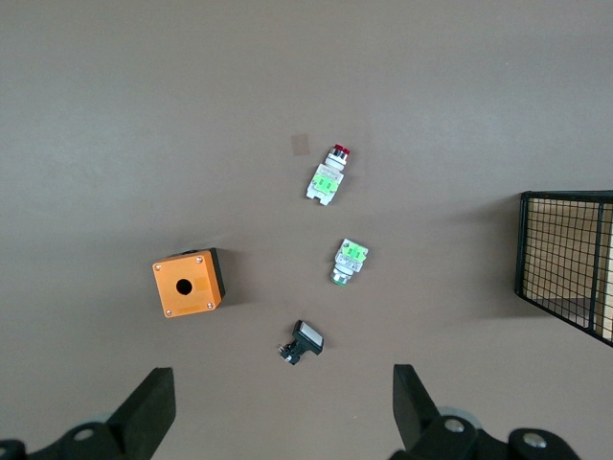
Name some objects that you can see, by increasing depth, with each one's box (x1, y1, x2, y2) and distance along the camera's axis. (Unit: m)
1. black wire basket: [515, 191, 613, 346], 0.464 m
2. orange box: [152, 248, 225, 318], 0.508 m
3. white green electrical switch: [306, 145, 350, 205], 0.513 m
4. white green electrical switch: [331, 239, 369, 286], 0.528 m

